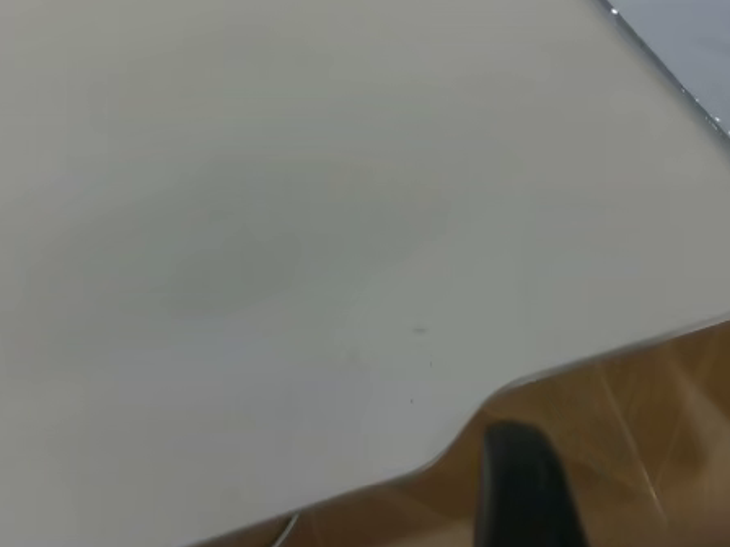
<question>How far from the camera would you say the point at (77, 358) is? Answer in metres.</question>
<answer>0.45 metres</answer>
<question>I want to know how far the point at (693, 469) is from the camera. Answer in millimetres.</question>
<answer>1197 millimetres</answer>
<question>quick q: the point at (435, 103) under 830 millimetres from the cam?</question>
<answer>yep</answer>
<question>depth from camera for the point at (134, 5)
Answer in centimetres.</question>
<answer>51 centimetres</answer>
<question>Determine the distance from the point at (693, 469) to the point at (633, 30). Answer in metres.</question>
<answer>0.80 metres</answer>
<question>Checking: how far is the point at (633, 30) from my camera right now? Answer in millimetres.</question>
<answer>523 millimetres</answer>
